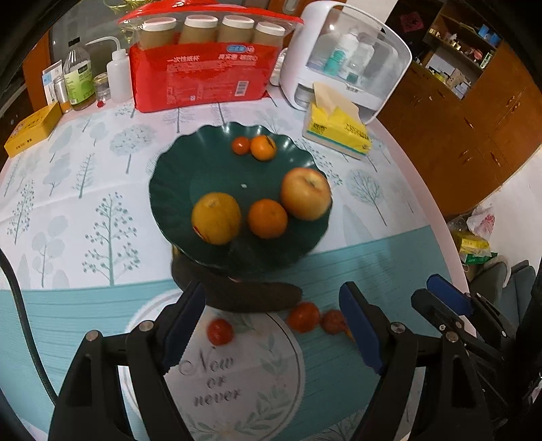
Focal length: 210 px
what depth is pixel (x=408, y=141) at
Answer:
58.4 inches or so.
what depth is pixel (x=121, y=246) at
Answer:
8.0 inches or so.
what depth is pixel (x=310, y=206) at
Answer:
9.3 inches or so.
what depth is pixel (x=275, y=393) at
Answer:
6.9 inches or so.
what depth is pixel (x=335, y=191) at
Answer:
13.0 inches or so.
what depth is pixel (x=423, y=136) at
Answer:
51.7 inches or so.
